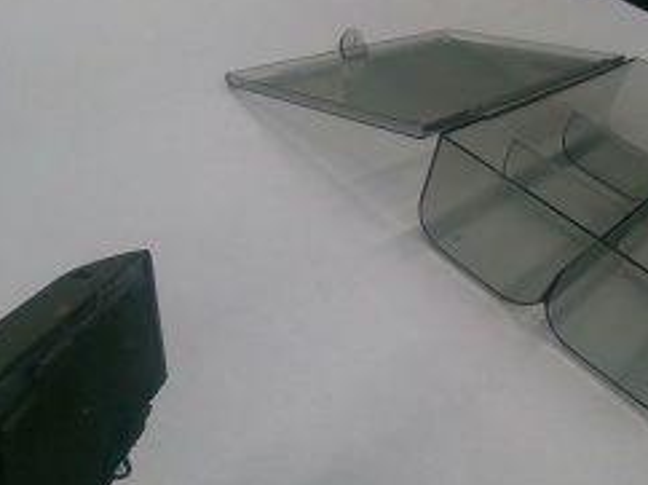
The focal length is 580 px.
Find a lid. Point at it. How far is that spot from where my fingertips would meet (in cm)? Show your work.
Where the fingertips would meet: at (437, 270), depth ≈ 11.2 cm
Lid: at (419, 84), depth ≈ 33.5 cm
Forward = object depth − fingertip depth = 33.5 − 11.2 = 22.3 cm
Right of the fingertips ≈ 0.9 cm
Down from the fingertips ≈ -10.3 cm
Total distance = √(forward² + right² + down²) = √(22.3² + 0.9² + (-10.3)²) = 24.6 cm
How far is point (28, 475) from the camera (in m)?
0.06
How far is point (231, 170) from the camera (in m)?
0.24
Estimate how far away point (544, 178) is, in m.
0.29
